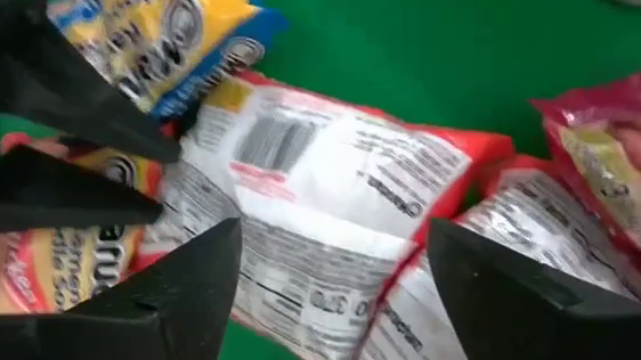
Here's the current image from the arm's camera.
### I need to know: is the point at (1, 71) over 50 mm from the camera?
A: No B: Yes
B

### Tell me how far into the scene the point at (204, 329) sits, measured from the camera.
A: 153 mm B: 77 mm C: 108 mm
B

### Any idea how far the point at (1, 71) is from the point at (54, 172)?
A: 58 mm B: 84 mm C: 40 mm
A

